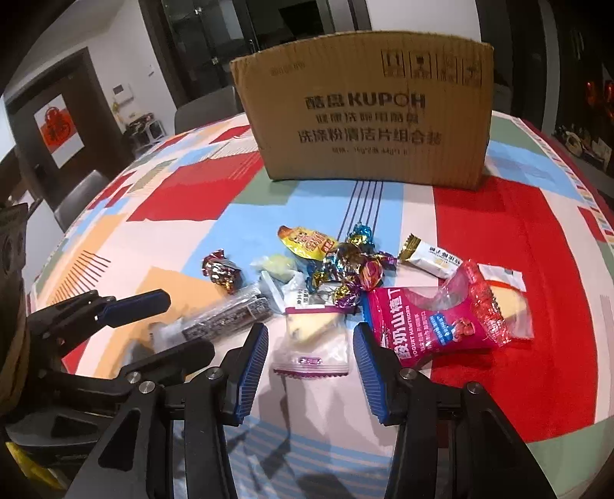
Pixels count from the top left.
[INFO] farthest of the point at (360,391) and the brown cardboard box at pixel (364,107): the brown cardboard box at pixel (364,107)
[INFO] closest between the pale cake slice at pixel (312,337) and the pink hawthorn packet at pixel (430,322): the pink hawthorn packet
[INFO] nearer the camera, the yellow packet at pixel (307,241) or the white bar at pixel (430,261): the white bar
[INFO] the red-gold foil candy at pixel (223,271) depth from viewpoint: 169mm
